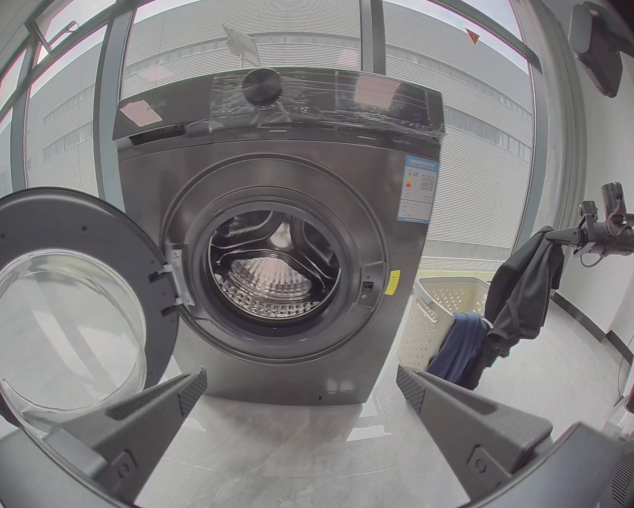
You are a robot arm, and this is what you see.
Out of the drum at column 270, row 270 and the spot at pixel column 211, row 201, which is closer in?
the spot at pixel column 211, row 201

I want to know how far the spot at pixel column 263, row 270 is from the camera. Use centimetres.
68.1 cm

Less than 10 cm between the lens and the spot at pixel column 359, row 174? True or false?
false

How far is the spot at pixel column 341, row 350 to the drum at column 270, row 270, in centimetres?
36.8 cm

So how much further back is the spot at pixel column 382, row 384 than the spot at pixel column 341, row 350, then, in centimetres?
20.6 cm

